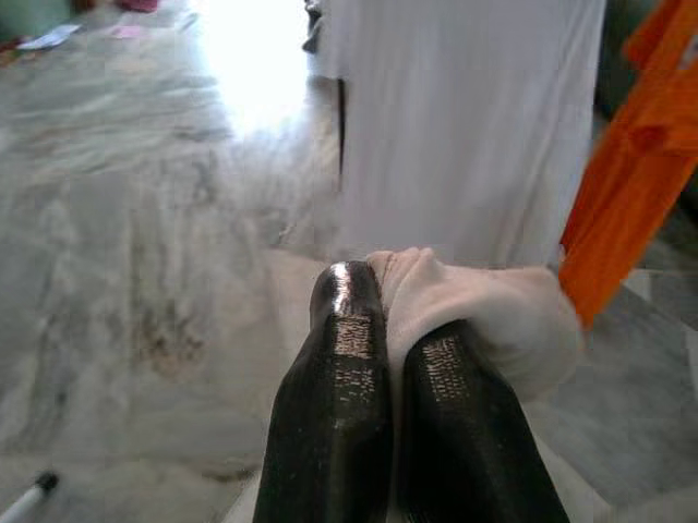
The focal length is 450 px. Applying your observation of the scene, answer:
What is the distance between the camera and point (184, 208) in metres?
1.11

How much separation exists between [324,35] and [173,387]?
0.66 metres

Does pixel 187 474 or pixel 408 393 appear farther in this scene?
pixel 187 474

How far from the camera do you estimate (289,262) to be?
1.00 m

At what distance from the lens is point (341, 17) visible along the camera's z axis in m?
0.58

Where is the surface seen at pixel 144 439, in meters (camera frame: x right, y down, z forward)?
(-0.372, 0.316, 0.777)

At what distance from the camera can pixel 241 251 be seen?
3.347 ft

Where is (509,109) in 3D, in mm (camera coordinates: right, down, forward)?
(164, -161, 463)

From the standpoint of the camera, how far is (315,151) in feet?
4.15

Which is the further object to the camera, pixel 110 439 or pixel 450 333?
pixel 110 439

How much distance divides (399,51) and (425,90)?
0.06 m

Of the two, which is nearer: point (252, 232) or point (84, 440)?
point (84, 440)

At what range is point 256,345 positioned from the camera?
0.87m

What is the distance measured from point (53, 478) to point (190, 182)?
0.73 metres

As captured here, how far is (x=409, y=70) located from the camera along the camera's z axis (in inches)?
20.84

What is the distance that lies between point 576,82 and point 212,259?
2.662 feet

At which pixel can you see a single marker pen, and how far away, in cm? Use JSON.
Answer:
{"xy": [27, 496], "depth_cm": 68.5}

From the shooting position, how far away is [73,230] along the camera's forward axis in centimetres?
105.2
